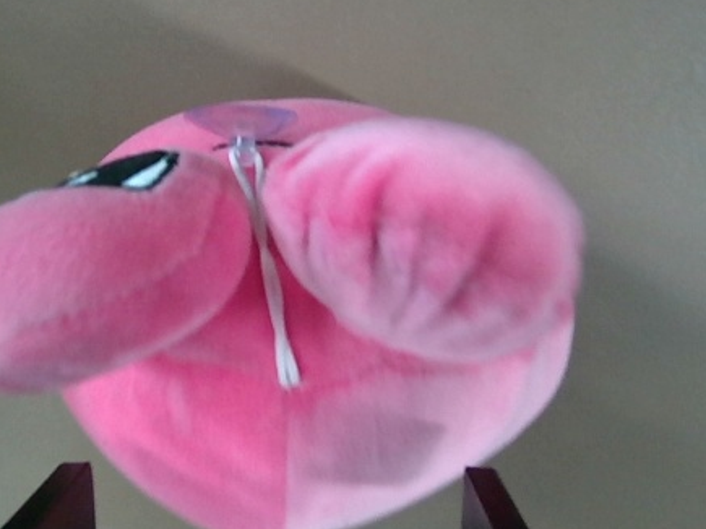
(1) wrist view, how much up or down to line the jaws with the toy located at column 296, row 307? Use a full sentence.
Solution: In tool coordinates, the vertical delta from the gripper's pointing axis to the toy located at column 296, row 307 is 5.3 cm up.
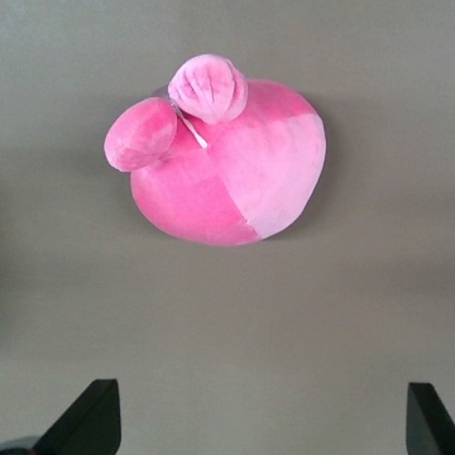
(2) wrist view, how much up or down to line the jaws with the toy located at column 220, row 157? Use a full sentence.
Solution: In tool coordinates, the vertical delta from the gripper's pointing axis to the toy located at column 220, row 157 is 8.0 cm up.
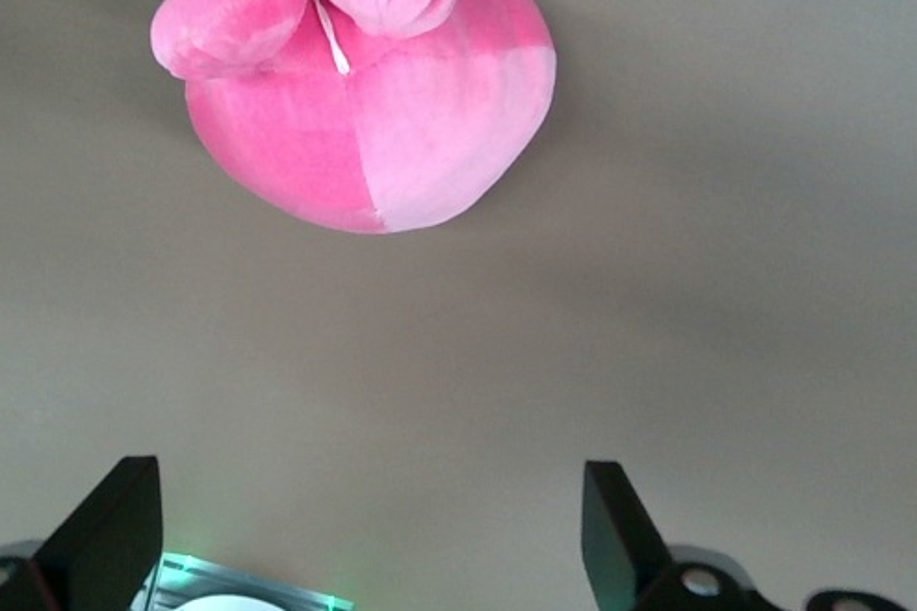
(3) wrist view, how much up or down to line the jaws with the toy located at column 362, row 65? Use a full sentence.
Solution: In tool coordinates, the vertical delta from the gripper's pointing axis to the toy located at column 362, row 65 is 10.4 cm up.
